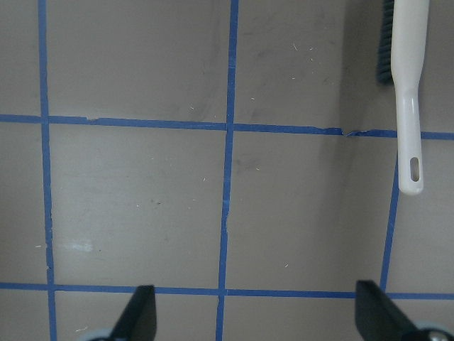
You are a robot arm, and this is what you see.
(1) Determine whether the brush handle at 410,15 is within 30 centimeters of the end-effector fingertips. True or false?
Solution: False
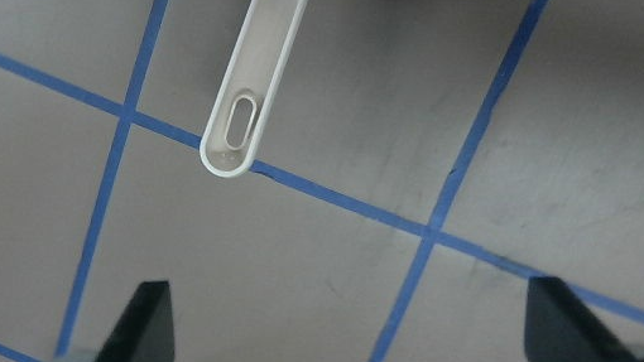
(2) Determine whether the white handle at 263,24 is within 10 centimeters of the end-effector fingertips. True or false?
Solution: False
